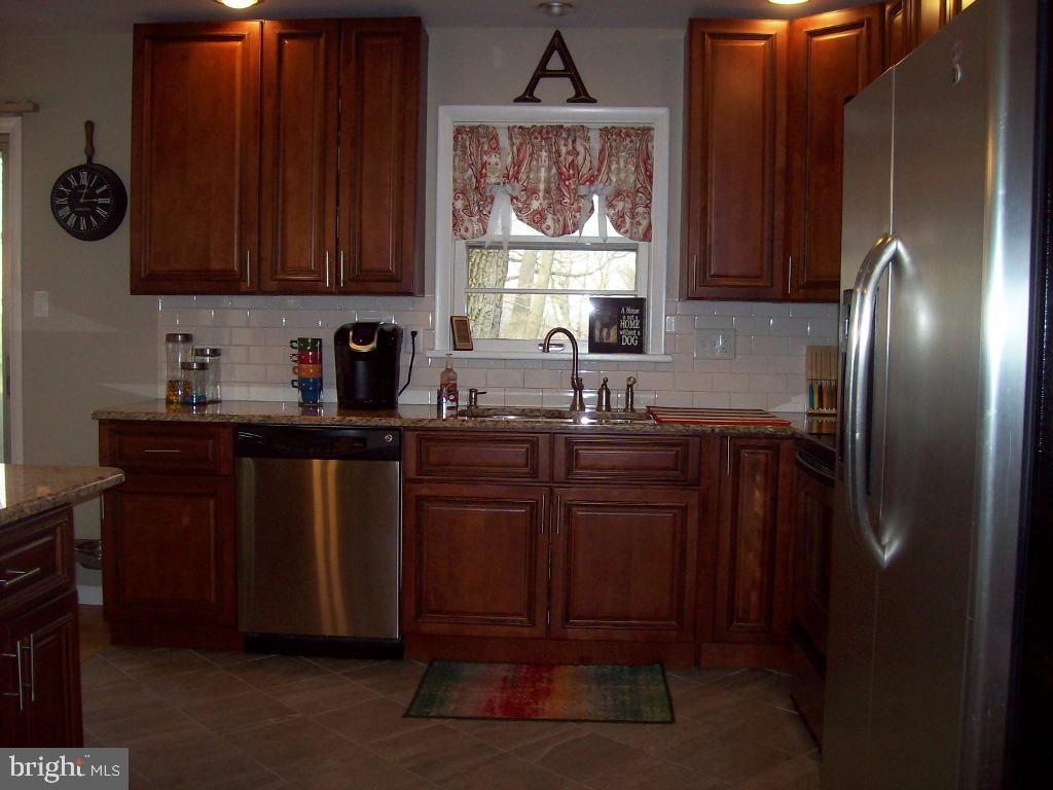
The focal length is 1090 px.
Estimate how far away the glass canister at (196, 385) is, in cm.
434.6
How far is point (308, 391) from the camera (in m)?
4.42
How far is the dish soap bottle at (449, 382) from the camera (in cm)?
404.3
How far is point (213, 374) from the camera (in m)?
4.39
